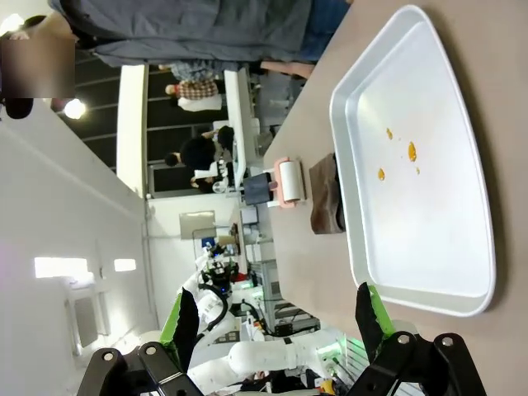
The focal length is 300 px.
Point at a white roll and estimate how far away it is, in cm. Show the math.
Pixel: (289, 171)
Edge pixels: (286, 161), (293, 200)
Size in the image = sqrt((293 - 286)^2 + (200 - 161)^2) = 40 px
Real size ≈ 10.7 cm
Distance from the camera = focal length * real size / size in the image = 300 * 10.7 / 40 = 80.2 cm
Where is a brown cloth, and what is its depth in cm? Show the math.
Pixel: (327, 219)
Edge pixels: (320, 161), (329, 233)
Size in the image = sqrt((329 - 320)^2 + (233 - 161)^2) = 73 px
Real size ≈ 15.8 cm
Distance from the camera = focal length * real size / size in the image = 300 * 15.8 / 73 = 64.9 cm
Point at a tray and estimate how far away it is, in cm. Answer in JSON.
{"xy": [421, 233], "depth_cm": 35.6}
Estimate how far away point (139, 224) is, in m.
5.481
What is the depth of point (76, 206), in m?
2.944
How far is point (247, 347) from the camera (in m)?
0.905
